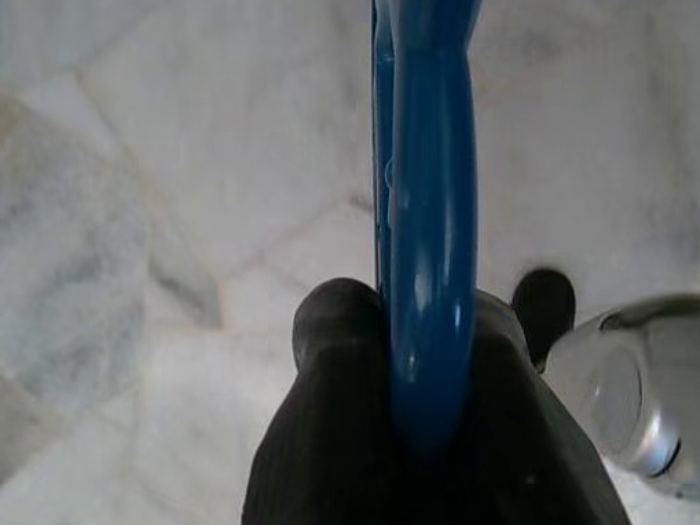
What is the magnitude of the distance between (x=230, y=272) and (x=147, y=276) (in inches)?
4.14

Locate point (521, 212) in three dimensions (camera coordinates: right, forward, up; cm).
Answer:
(19.1, 62.5, 5.5)

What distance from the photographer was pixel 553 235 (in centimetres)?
62.3

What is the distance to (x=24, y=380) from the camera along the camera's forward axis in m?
0.727

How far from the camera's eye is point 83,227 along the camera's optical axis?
698 millimetres

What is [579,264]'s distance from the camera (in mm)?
622

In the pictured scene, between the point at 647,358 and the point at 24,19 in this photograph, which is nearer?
the point at 647,358

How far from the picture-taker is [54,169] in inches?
27.47

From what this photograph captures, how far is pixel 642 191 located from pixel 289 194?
39.3 cm

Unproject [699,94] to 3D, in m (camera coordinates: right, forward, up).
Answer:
(0.371, 0.596, 0.179)

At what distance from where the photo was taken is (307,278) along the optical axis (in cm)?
66.5

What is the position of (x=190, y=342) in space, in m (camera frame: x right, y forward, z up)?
(-0.196, 0.691, -0.099)

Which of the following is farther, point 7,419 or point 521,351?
point 7,419

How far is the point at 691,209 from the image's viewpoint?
0.604 meters

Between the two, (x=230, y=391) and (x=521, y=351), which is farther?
(x=230, y=391)

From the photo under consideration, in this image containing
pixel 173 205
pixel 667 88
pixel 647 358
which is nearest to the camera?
pixel 647 358

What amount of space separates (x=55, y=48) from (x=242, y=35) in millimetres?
232

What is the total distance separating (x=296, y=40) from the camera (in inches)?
25.51

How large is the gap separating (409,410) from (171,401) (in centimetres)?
69.7

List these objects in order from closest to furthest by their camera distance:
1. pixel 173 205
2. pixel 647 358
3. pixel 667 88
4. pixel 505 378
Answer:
1. pixel 505 378
2. pixel 647 358
3. pixel 667 88
4. pixel 173 205

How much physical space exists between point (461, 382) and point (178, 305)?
667 mm

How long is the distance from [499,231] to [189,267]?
1.208 ft

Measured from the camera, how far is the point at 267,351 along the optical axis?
0.679 m
